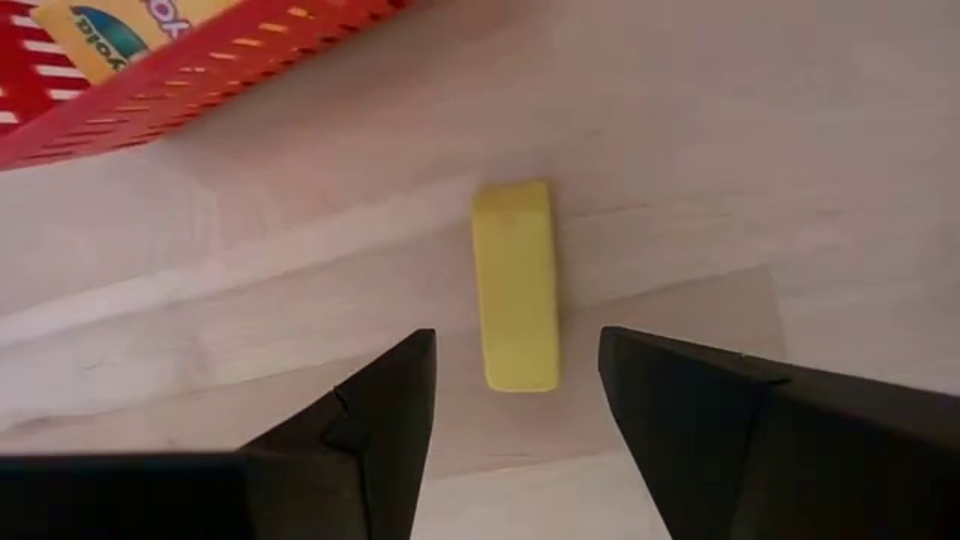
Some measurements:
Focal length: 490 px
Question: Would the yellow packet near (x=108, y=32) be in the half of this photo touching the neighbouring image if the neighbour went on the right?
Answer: No

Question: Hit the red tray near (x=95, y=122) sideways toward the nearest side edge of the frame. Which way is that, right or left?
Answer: Left

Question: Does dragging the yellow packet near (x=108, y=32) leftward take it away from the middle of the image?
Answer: Yes

